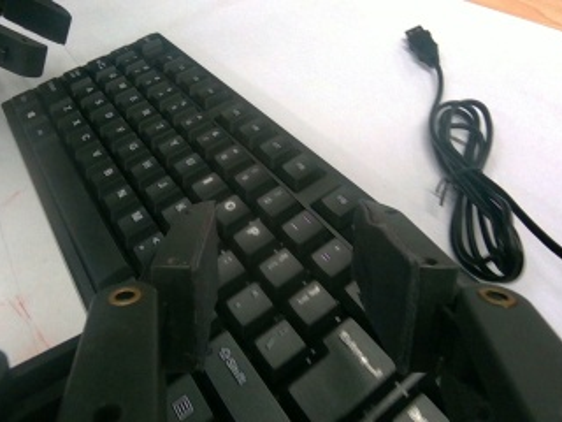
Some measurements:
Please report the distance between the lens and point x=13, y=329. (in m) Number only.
0.162
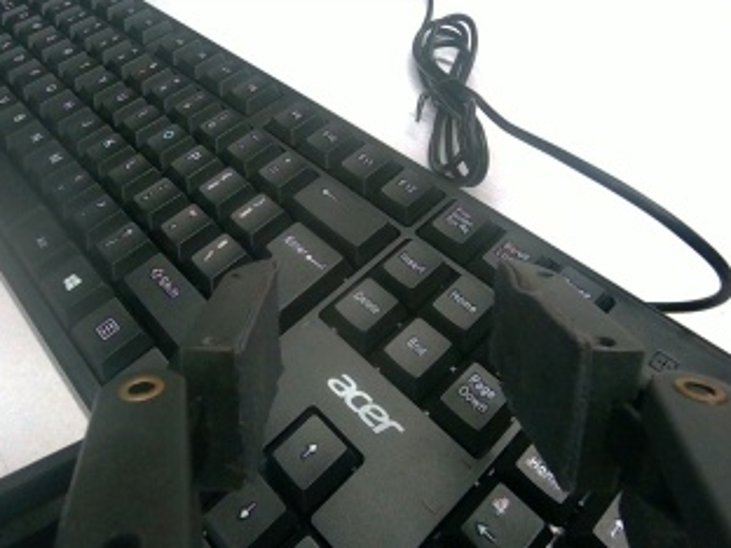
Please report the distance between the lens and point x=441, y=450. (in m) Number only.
0.123
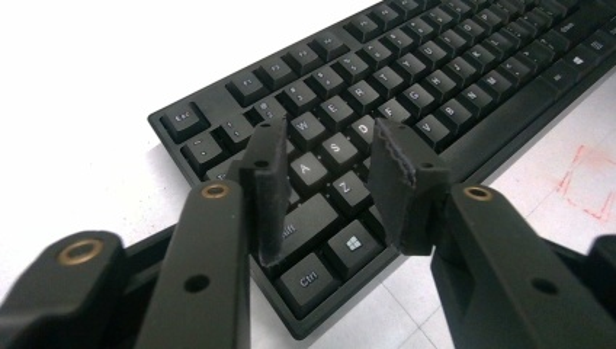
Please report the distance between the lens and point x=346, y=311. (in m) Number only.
0.136
